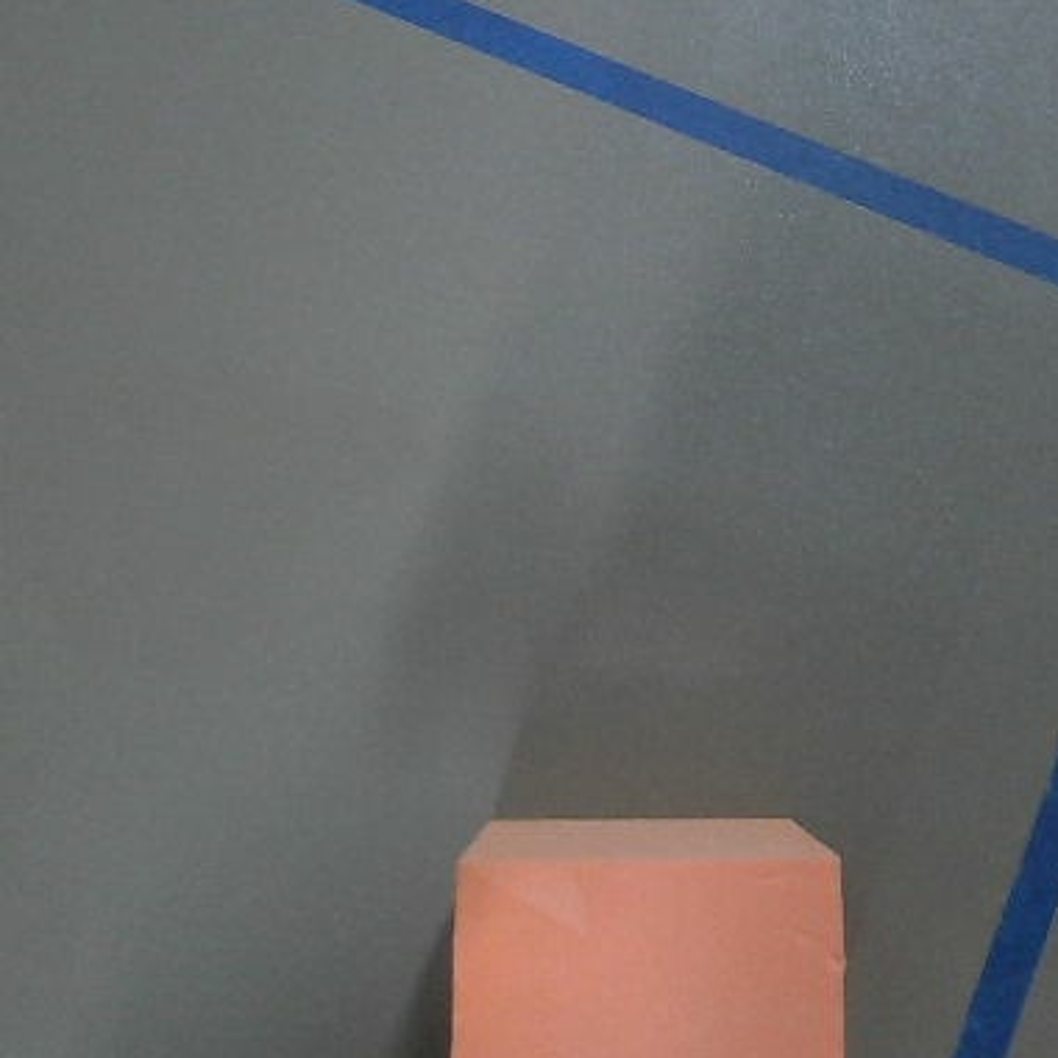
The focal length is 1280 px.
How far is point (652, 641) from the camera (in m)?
0.27
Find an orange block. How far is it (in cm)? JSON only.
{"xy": [644, 961], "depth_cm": 20.4}
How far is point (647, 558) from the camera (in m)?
0.28
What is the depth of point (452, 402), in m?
0.28
